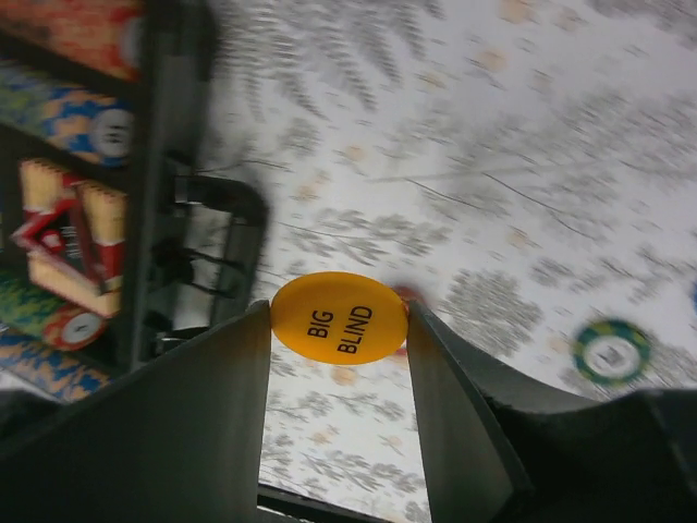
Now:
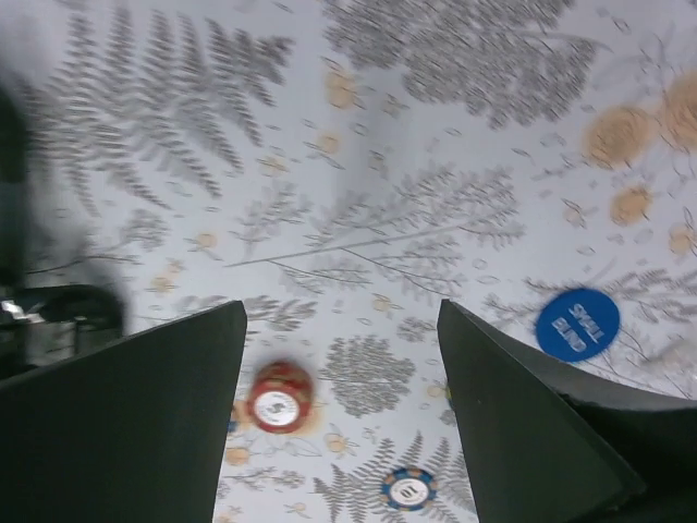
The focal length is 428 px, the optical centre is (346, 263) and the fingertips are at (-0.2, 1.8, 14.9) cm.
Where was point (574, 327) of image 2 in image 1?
out of view
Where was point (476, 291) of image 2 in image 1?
[628, 237]
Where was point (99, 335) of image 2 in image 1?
[247, 230]
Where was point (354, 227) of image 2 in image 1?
[502, 152]
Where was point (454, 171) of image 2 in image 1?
[626, 96]
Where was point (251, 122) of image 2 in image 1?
[415, 35]
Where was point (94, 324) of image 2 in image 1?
[245, 218]
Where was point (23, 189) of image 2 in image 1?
[206, 92]
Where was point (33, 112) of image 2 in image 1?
[225, 23]
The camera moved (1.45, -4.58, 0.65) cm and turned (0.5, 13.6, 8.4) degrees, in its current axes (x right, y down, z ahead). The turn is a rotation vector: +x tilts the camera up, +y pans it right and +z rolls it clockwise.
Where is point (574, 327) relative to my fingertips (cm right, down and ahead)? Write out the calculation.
In image 1: out of view, so can't triangulate
Depth ≈ 25.2 cm
Right of the camera ≈ 13.6 cm
Down from the camera ≈ 3.8 cm
Offset = (right, down, depth) - fingertips = (13.6, 3.8, 25.2) - (-0.2, 1.8, 14.9) = (13.8, 2.0, 10.3) cm
Would the fingertips close on that exact spot? no
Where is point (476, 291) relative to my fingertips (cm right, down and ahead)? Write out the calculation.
In image 1: (628, 237)
Lens distortion: small
With the camera's turn undone = (628, 237) rotated by (-0.5, -13.6, -8.4) degrees = (495, 214)
Shift in y = 214 - 291 = -77 px
Pixels from centre = 214 - 263 = -49 px
Depth = (focal length · move down - pixels from centre · move ahead) / shift = (428 · (-4.58) - (-49) · 0.65) / (-77) = (-1960.24 - (-31.85)) / (-77) = -1928.39 / (-77) = 25.0 cm
Right of the camera = (x - centre x) · depth / focal length = (476 - 346) · 25.0 / 428 = 7.6 cm
Down from the camera = (y - centre y) · depth / focal length = (291 - 263) · 25.0 / 428 = 1.6 cm
Offset = (right, down, depth) - fingertips = (7.6, 1.6, 25.0) - (-0.2, 1.8, 14.9) = (7.8, -0.2, 10.1) cm
Would the fingertips close on that exact spot? no
